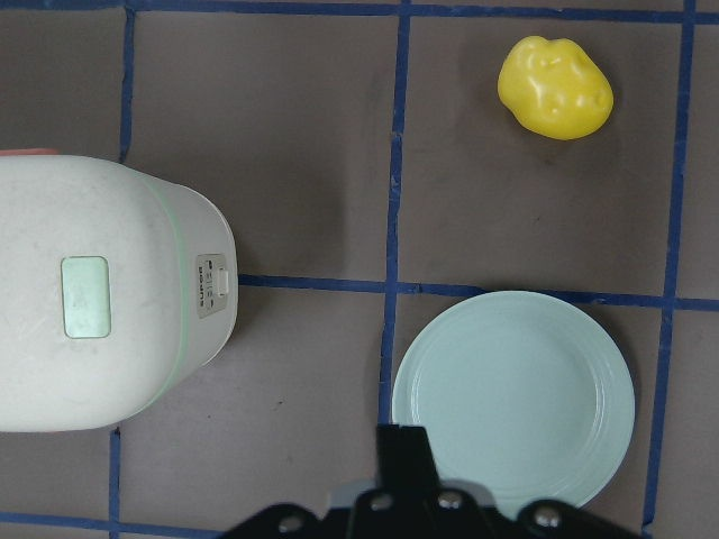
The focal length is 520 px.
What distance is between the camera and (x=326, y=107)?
45.7 cm

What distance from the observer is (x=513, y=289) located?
1.496 ft

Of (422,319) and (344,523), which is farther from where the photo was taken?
(422,319)

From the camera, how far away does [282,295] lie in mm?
468

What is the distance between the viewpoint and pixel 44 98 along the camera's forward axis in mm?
472

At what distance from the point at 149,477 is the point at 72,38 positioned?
0.41 metres

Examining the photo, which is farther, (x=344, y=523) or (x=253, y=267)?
(x=253, y=267)

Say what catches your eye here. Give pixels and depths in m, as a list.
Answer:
- pale green square (85, 297): 0.286 m

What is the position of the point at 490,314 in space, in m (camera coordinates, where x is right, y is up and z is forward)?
(0.106, -0.042, 0.442)

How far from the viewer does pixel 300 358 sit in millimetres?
470

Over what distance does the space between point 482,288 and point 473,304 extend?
0.03 meters

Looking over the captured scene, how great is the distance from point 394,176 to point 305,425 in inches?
9.39

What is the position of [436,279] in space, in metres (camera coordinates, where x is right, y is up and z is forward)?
(0.062, -0.012, 0.460)

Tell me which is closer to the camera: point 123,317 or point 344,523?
point 344,523

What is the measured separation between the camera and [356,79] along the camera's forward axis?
454 millimetres

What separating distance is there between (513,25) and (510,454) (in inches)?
14.66

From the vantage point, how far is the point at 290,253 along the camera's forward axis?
46.6 cm

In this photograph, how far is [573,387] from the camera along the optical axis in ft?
1.48
